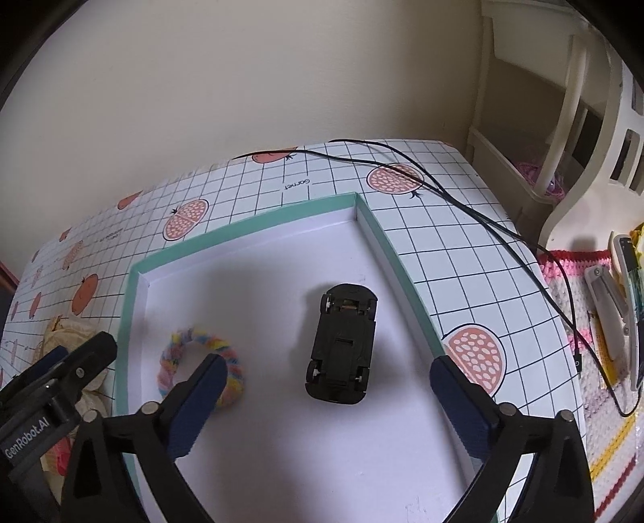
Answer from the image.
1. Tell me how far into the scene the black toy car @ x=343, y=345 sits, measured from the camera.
I'd estimate 13.7 cm.
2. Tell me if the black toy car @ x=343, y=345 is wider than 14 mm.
Yes.
